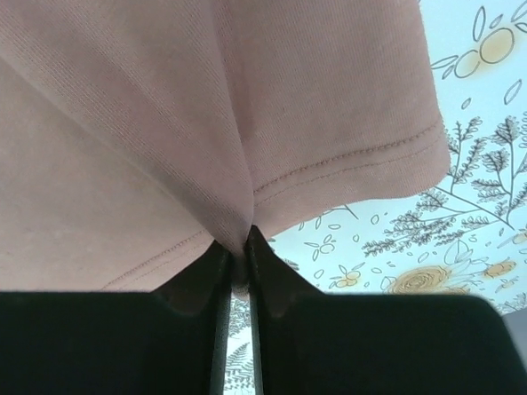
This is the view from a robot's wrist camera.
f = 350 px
The distance from the fingertips to the cloth @ (150, 113) is 6.7 cm.
